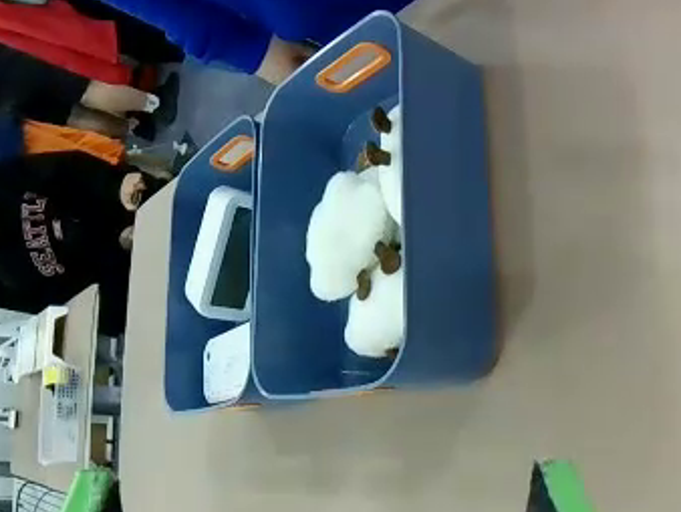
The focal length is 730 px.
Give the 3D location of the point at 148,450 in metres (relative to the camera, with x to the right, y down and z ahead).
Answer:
(-0.282, 0.286, 1.025)

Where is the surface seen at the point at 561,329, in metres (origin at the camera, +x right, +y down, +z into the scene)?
(0.145, 0.047, 0.463)

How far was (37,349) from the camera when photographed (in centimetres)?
215.6

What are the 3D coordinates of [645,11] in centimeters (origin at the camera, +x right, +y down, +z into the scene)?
(20.2, -16.2, 43.7)

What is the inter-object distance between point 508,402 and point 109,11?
2.02 metres

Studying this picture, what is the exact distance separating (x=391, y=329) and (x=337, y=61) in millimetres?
230

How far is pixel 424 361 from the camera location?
0.46 m

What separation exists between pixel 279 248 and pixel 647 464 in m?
0.36

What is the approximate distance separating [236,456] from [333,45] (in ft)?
1.52

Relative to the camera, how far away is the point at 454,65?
53.0cm

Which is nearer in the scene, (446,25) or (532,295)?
(532,295)

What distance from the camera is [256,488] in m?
0.75

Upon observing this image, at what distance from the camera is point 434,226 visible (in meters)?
0.48

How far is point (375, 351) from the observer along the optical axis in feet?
1.81

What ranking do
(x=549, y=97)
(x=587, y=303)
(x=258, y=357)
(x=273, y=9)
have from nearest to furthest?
(x=587, y=303), (x=549, y=97), (x=258, y=357), (x=273, y=9)

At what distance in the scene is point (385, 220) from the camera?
1.715 ft

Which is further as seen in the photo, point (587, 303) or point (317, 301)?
point (317, 301)

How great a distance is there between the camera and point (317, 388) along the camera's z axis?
0.62 m

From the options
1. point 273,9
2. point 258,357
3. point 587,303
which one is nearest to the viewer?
point 587,303

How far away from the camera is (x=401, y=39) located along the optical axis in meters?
0.50

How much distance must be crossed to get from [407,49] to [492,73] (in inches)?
3.52

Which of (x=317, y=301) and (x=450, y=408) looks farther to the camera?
(x=317, y=301)

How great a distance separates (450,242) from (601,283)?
10.4 cm
